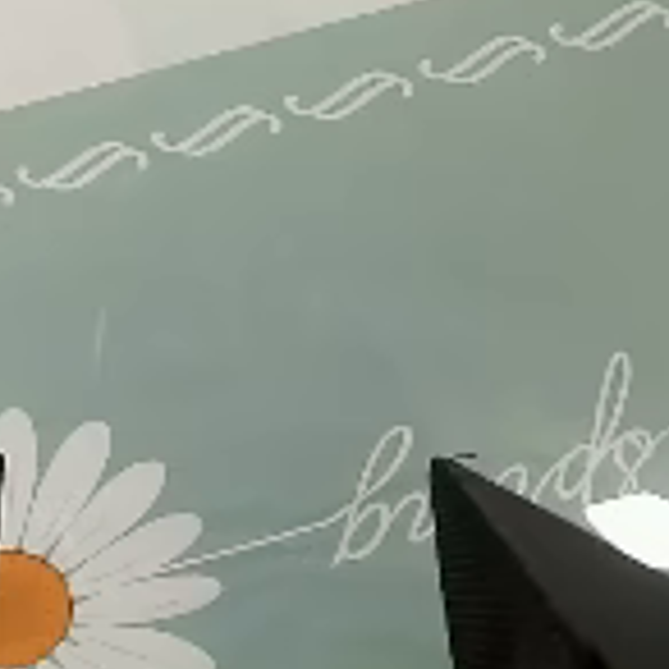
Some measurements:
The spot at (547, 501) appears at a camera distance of 33.1cm.
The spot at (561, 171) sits 30.3cm from the camera.
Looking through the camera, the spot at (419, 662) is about 33.7cm away.
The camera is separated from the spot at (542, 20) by 29.0cm.
